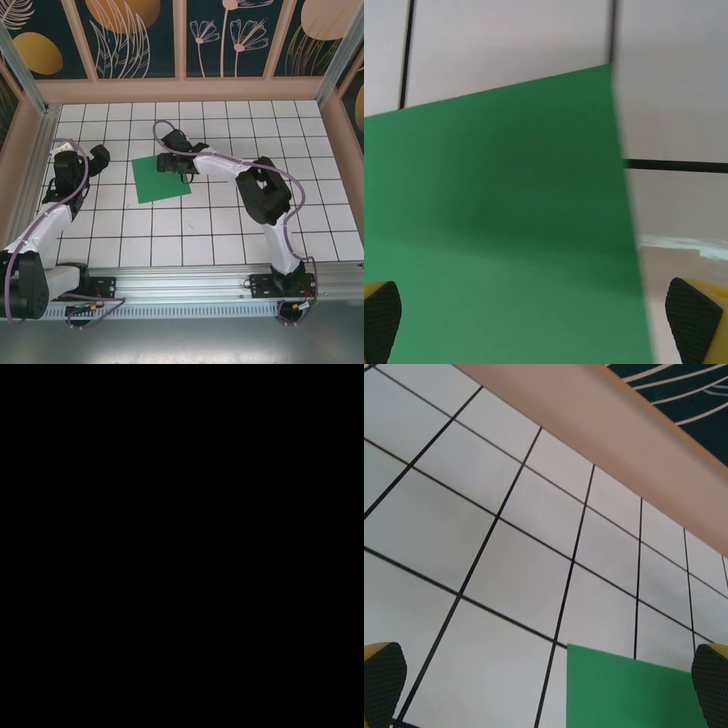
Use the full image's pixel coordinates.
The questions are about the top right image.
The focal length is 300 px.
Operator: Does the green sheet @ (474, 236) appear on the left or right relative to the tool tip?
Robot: My answer: left.
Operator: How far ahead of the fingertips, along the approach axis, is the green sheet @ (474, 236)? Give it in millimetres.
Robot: Close to 44mm.
